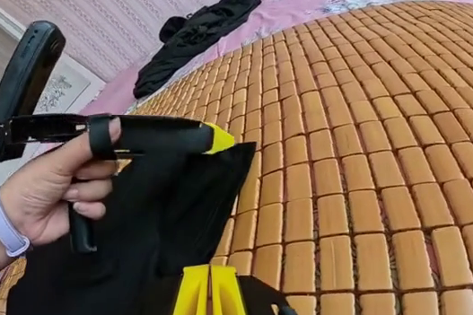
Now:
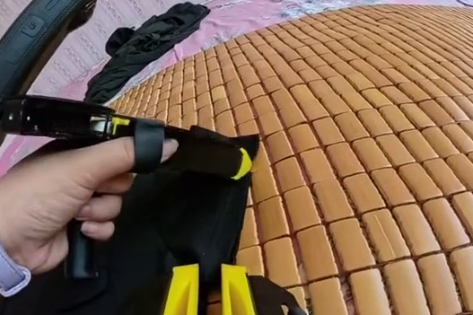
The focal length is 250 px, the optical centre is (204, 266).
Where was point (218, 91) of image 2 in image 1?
[240, 94]
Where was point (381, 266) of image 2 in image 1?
[323, 294]
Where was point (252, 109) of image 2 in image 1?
[261, 117]
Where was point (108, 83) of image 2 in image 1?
[155, 75]
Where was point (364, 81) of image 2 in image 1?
[380, 88]
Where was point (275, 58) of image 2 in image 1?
[300, 60]
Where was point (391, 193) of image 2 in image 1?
[362, 218]
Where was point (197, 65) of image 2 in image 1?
[232, 62]
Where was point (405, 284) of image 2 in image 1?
out of view
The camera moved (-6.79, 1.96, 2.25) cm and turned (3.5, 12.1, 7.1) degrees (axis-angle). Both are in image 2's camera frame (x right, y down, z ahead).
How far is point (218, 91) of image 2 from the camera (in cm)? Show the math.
In image 1: (240, 94)
Lens distortion: too large to triangulate
Depth ≈ 31.7 cm
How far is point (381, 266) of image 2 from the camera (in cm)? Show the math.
In image 1: (323, 294)
Lens distortion: too large to triangulate
Depth ≈ 13.8 cm
